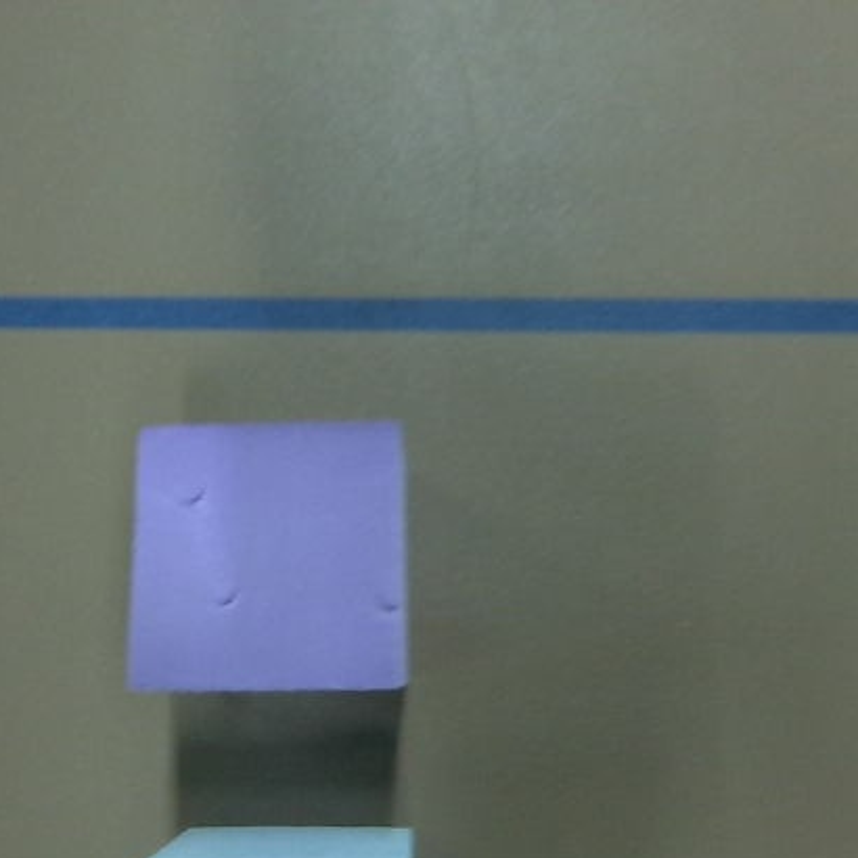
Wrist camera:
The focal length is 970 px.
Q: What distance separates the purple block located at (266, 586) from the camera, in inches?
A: 8.4in, roughly.
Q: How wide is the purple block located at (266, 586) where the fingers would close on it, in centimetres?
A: Looks like 6.0cm.
